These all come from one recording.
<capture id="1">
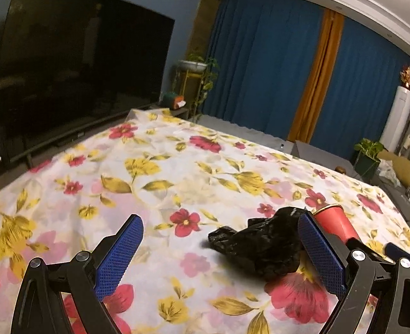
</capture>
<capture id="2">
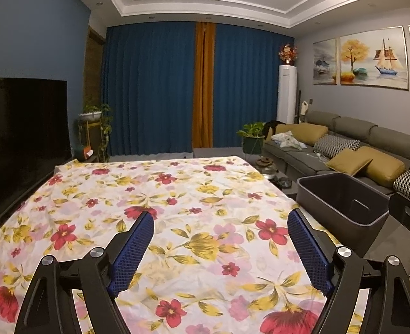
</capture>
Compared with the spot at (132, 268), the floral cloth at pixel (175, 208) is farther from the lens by 36.7 centimeters.
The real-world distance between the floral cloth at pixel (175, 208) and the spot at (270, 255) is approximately 24.2 centimeters.
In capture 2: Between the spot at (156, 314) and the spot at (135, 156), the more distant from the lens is the spot at (135, 156).
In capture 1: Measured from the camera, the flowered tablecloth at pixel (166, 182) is 29.1 centimeters away.
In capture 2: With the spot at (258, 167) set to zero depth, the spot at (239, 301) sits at -103.8 centimeters.
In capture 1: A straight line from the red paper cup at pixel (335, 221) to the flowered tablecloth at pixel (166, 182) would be 23.9 centimeters long.
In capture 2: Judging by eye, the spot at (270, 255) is 29.6 centimeters from the camera.
